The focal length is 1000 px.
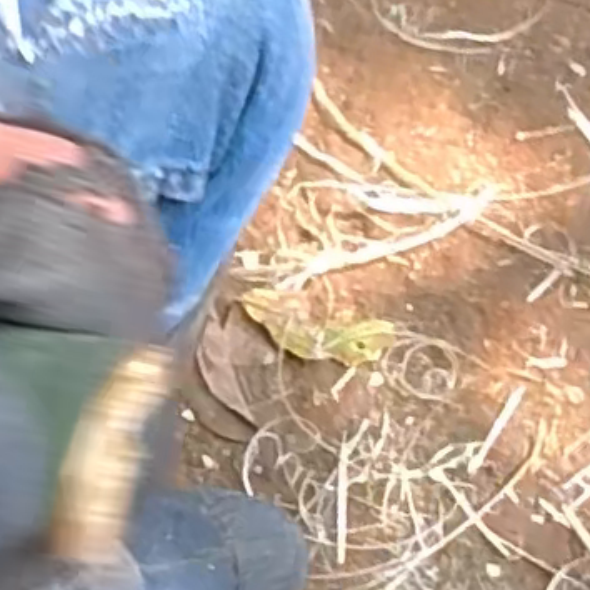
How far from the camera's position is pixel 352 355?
0.679 metres

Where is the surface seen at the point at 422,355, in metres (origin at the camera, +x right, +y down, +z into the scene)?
(0.088, 0.043, 0.683)

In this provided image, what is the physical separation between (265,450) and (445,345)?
0.148 meters

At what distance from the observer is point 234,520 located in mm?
582

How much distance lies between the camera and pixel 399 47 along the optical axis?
791 millimetres

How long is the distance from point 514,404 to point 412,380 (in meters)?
0.070

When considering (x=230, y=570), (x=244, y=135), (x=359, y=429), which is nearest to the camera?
(x=244, y=135)

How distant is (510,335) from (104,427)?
59.0 centimetres

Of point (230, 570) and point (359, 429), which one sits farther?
point (359, 429)

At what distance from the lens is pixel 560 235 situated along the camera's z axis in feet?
2.387

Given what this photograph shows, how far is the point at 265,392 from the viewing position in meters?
0.666

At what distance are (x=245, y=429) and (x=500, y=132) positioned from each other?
0.983ft

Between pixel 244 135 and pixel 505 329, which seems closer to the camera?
pixel 244 135

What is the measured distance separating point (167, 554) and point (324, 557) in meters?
0.106

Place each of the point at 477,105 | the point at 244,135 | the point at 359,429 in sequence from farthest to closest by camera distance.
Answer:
the point at 477,105
the point at 359,429
the point at 244,135

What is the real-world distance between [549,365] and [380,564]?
18.6 cm

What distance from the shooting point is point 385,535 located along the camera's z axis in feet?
2.050

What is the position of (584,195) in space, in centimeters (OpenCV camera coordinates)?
(21.2, -7.1, 74.2)

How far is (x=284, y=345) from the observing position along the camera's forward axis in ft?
2.222

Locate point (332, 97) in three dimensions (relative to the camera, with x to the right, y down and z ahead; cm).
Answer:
(2.9, -14.5, 77.5)

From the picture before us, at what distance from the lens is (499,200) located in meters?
0.736

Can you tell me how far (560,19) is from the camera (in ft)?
2.652
